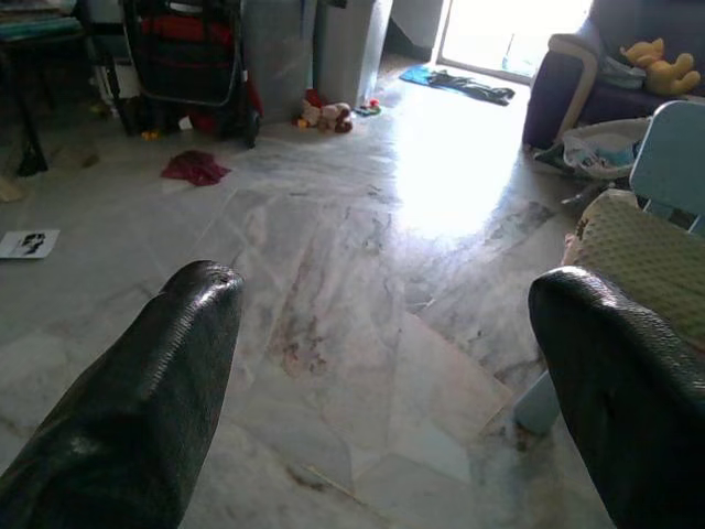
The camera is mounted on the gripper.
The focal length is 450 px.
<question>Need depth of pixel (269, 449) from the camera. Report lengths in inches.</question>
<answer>34.5</answer>
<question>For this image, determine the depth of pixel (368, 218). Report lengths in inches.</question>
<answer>59.8</answer>
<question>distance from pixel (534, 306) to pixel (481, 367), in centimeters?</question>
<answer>106.7</answer>
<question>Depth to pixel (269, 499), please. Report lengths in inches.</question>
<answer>32.0</answer>
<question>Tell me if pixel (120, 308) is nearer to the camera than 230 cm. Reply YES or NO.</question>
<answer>YES.</answer>
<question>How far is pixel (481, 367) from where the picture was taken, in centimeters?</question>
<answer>110.6</answer>
